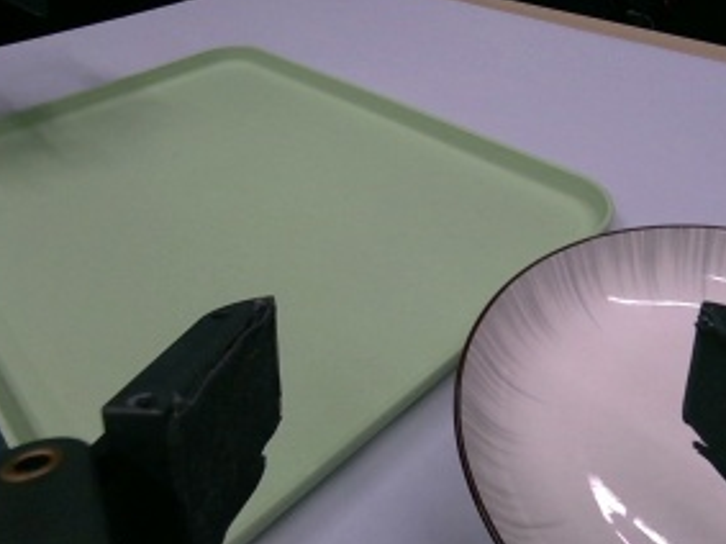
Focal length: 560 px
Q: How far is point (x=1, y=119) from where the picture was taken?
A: 419 millimetres.
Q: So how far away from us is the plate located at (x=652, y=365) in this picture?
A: 202 millimetres.
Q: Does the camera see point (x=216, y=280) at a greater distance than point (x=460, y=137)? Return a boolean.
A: False
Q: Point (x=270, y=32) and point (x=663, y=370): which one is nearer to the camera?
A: Point (x=663, y=370).
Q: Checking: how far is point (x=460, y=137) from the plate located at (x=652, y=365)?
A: 186 millimetres.
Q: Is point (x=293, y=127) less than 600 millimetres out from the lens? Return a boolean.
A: True
